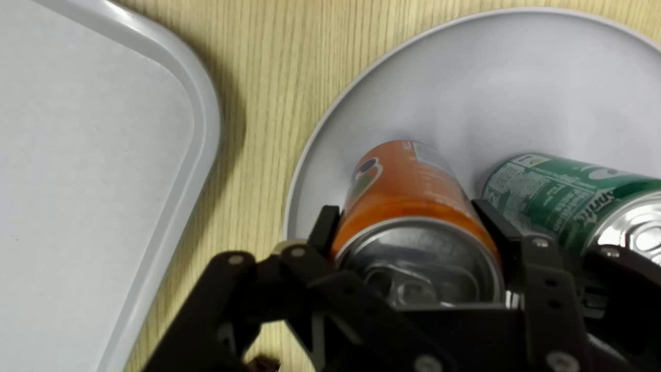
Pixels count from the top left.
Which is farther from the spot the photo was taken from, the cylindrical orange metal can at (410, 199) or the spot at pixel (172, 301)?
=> spot at pixel (172, 301)
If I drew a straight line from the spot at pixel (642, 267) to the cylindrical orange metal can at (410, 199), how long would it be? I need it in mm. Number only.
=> 69
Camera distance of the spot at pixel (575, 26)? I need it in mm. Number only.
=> 201
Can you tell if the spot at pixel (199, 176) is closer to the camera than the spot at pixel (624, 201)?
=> no
